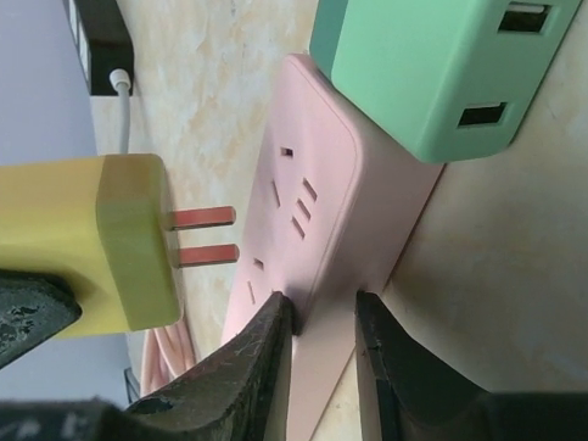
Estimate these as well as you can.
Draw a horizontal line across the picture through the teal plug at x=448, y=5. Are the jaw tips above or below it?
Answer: In the picture, the jaw tips are below the teal plug at x=448, y=5.
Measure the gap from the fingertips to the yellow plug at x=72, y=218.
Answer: 7.0cm in a straight line.
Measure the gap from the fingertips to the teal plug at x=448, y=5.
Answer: 8.9cm in a straight line.
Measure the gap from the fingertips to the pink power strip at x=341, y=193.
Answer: 4.3cm in a straight line.
